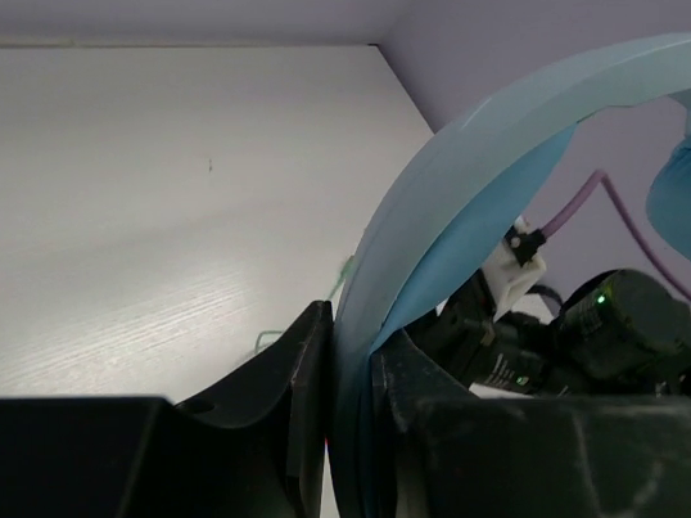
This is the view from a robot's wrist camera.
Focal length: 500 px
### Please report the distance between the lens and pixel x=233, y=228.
Around 60 centimeters.

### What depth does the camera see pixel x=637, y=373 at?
Around 32 centimeters.

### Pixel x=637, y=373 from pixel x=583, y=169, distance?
Around 52 centimeters.

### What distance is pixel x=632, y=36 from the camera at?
Around 66 centimeters.

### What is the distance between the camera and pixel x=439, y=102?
Around 91 centimeters.

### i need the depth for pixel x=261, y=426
Around 6 centimeters.

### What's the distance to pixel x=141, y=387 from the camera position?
Around 47 centimeters.

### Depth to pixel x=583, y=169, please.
Around 76 centimeters.

